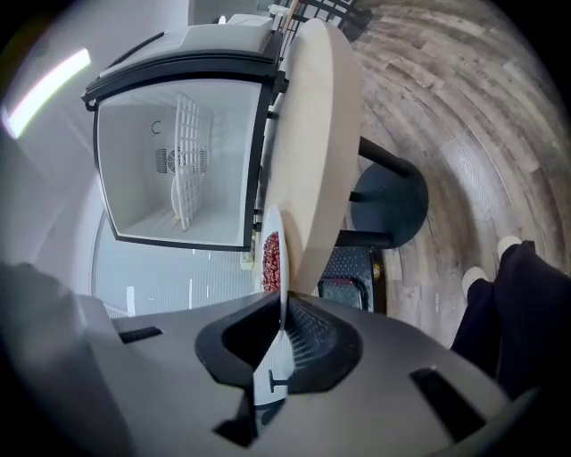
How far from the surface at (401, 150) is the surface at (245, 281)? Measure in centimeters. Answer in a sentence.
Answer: In the real scene, the surface at (245, 281) and the surface at (401, 150) are separated by 140.9 centimeters, point to point.
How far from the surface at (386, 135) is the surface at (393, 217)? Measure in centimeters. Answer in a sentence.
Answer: In the real scene, the surface at (393, 217) and the surface at (386, 135) are separated by 57.1 centimeters, point to point.
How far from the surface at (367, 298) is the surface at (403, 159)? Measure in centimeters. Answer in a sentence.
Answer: In the real scene, the surface at (403, 159) and the surface at (367, 298) are separated by 78.8 centimeters, point to point.
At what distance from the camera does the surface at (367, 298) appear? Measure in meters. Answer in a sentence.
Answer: In camera coordinates, the surface at (367, 298) has a depth of 0.613 meters.
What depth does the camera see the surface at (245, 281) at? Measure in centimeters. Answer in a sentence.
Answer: The estimated depth of the surface at (245, 281) from the camera is 101.1 centimeters.
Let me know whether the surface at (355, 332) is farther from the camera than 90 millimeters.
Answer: No.
